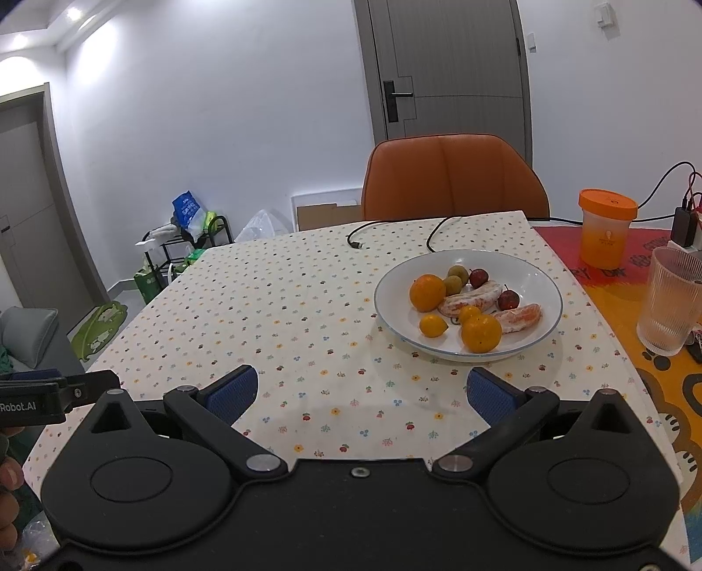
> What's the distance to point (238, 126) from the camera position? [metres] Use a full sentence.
The camera is separated from point (238, 126) by 1.65 m.
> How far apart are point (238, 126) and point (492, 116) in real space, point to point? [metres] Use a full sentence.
The distance separating point (238, 126) and point (492, 116) is roughly 1.43 m.
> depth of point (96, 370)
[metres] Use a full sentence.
In this image, the depth of point (96, 370) is roughly 0.35 m.
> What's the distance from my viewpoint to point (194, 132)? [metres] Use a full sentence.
The range from the camera to point (194, 132) is 1.68 m.
